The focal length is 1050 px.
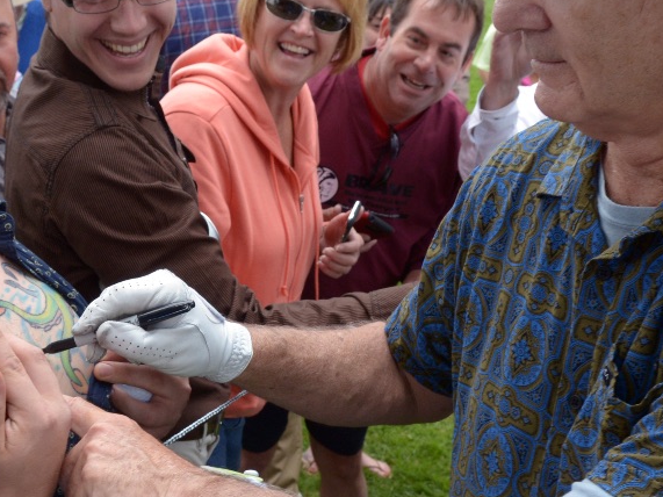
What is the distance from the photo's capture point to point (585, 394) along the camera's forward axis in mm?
1674

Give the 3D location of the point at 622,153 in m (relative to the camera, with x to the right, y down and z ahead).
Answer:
(0.47, -0.15, 1.71)

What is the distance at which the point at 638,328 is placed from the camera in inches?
62.8

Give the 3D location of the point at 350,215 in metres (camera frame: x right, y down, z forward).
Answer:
(0.07, -0.12, 3.81)

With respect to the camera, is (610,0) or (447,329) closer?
(610,0)

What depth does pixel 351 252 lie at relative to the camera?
382cm

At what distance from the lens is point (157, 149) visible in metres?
2.61

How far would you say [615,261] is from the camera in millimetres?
1640

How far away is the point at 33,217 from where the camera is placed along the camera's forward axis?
101 inches

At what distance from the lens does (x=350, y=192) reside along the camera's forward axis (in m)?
4.42

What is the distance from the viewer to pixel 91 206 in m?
2.47

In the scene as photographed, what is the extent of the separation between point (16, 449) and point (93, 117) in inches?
44.0

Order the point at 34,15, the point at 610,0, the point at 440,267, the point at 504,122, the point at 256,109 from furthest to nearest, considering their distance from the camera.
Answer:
the point at 34,15, the point at 504,122, the point at 256,109, the point at 440,267, the point at 610,0

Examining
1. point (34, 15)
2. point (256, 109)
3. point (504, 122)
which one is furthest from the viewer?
point (34, 15)

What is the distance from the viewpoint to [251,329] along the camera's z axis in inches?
86.9

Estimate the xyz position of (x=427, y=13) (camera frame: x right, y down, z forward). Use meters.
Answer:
(0.38, -0.93, 4.21)

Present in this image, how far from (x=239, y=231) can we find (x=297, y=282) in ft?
1.39

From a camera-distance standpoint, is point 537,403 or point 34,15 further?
point 34,15

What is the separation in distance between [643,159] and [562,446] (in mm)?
474

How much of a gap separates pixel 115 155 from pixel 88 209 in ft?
0.47

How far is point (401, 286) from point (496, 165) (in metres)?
1.35

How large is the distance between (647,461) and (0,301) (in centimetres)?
122
